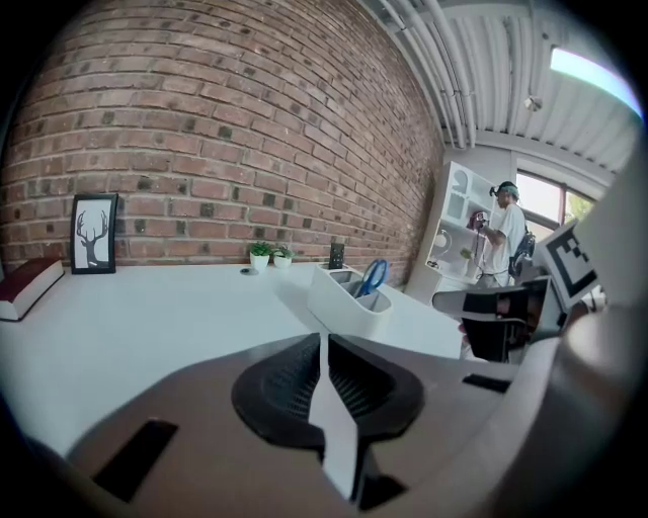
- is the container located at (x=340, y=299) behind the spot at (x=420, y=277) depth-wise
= no
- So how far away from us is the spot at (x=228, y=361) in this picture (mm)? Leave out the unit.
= 61
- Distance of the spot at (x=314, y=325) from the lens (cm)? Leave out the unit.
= 29.1
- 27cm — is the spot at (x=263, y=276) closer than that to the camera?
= no
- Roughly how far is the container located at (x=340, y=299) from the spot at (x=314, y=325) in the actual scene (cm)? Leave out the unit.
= 8.3
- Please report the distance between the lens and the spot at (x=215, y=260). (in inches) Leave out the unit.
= 17.4
